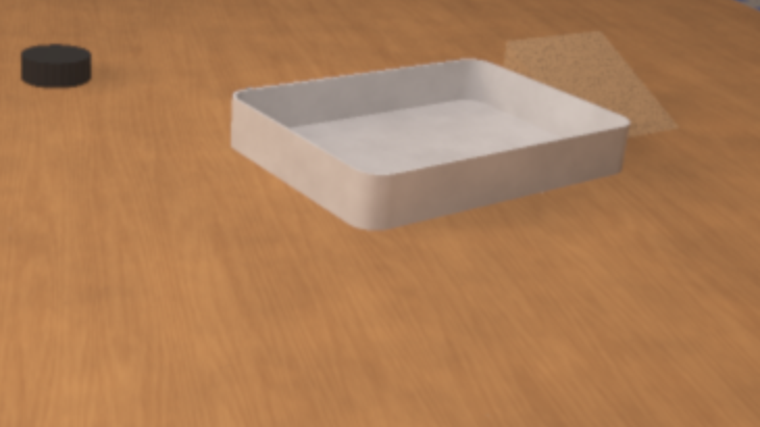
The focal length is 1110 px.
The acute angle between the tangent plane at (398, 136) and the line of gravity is 90°.
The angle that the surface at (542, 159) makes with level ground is 90°.
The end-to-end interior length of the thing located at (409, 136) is 10 in.
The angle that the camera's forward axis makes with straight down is 66°.
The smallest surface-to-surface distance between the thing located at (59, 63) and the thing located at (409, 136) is 7 in.
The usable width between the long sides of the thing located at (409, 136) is 7 in.
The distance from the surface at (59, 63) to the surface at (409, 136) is 12 in.
